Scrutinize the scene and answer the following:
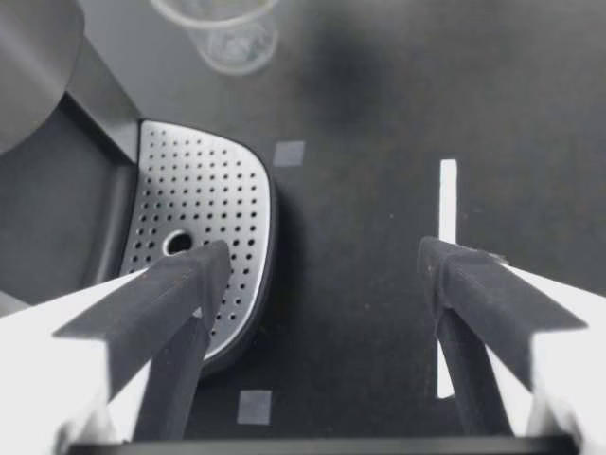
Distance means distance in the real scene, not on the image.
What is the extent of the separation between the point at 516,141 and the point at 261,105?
172 millimetres

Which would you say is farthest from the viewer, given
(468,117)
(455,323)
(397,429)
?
(468,117)

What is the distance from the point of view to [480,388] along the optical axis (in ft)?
0.323

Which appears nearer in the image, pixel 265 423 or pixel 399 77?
pixel 265 423

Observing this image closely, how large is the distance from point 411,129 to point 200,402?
0.210 meters

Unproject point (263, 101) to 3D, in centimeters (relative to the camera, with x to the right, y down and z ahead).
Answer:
(-4.1, -8.6, 42.2)

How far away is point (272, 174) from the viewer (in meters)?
0.372

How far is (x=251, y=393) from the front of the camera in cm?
34.1

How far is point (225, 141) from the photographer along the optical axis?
38.8 cm

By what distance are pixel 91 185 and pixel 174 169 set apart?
5.2cm

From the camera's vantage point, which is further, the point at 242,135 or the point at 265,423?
the point at 242,135

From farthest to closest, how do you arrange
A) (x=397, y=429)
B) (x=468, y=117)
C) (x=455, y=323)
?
(x=468, y=117)
(x=397, y=429)
(x=455, y=323)

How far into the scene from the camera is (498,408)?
0.313 feet

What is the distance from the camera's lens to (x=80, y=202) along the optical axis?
1.163 ft

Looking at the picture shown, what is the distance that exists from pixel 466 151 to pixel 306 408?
17.9 centimetres

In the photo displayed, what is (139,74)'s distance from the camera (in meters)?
0.463

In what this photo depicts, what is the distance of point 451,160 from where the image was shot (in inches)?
14.54

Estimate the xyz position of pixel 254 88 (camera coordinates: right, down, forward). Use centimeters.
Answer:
(-4.8, -9.7, 43.0)

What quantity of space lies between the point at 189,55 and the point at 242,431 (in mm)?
279

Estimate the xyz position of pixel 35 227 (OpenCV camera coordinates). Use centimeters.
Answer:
(-15.0, 0.1, 31.6)

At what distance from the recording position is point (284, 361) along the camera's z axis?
13.56 inches

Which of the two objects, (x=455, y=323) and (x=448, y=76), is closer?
(x=455, y=323)

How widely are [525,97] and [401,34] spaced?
0.098 meters
